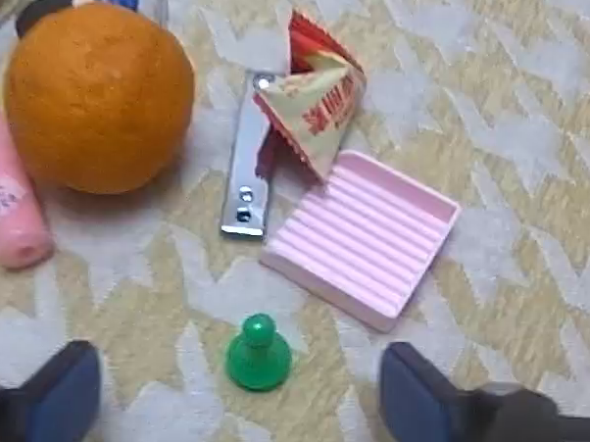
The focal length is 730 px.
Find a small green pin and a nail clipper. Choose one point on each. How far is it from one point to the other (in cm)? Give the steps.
Small green pin: at (259, 353), depth ≈ 17.5 cm
Nail clipper: at (247, 157), depth ≈ 21.9 cm
Offset in the image plane ≈ 5.0 cm
Depth offset = 21.9 − 17.5 = 4.4 cm
Straight-line distance = √(offset in the image plane² + depth offset²) = √(5.0² + 4.4²) = 6.7 cm
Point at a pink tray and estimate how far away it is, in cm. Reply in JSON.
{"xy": [365, 235], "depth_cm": 20.2}
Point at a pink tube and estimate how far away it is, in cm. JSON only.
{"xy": [7, 196], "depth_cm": 19.6}
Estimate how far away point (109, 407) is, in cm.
17.7
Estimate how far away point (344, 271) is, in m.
0.195
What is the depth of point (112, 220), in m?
0.210
